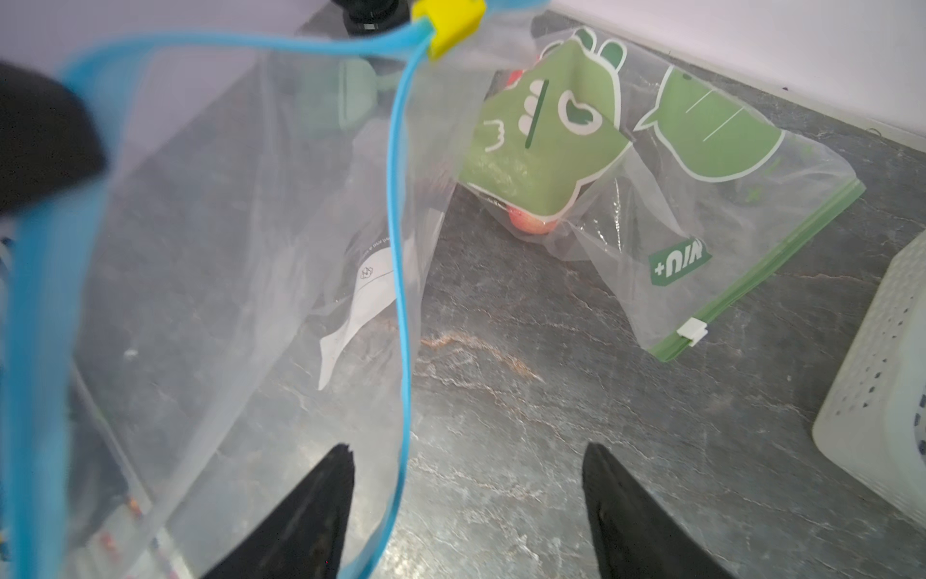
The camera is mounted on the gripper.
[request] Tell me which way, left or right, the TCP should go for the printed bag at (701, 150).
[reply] right
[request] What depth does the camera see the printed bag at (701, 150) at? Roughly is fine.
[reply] 258 mm
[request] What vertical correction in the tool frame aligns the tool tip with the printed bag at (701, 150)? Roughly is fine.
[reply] 60 mm up
